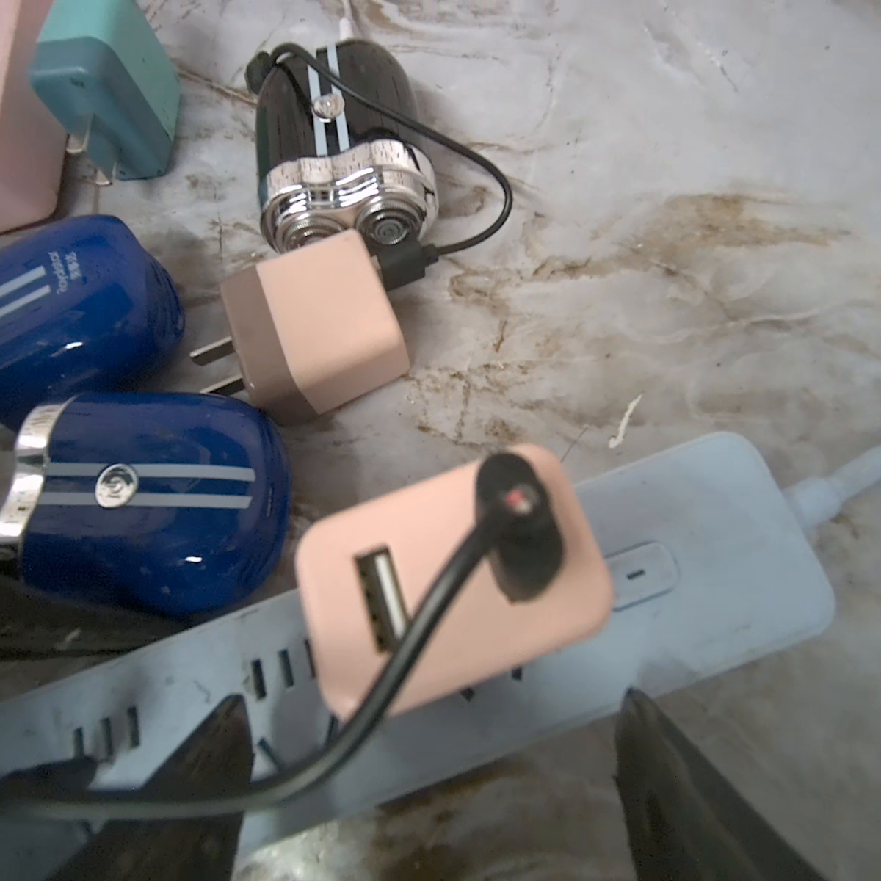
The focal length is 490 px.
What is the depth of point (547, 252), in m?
0.165
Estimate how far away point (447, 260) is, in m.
0.168
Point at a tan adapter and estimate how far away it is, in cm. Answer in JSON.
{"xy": [316, 341], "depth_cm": 13.3}
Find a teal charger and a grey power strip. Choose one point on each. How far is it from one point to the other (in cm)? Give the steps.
Teal charger: at (105, 81), depth ≈ 16.1 cm
Grey power strip: at (717, 570), depth ≈ 10.4 cm
Difference across the image ≈ 21.5 cm
Depth difference = 16.1 - 10.4 = 5.7 cm
Total distance = √(difference across the image² + depth difference²) = √(21.5² + 5.7²) = 22.2 cm
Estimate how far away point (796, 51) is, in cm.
17.9
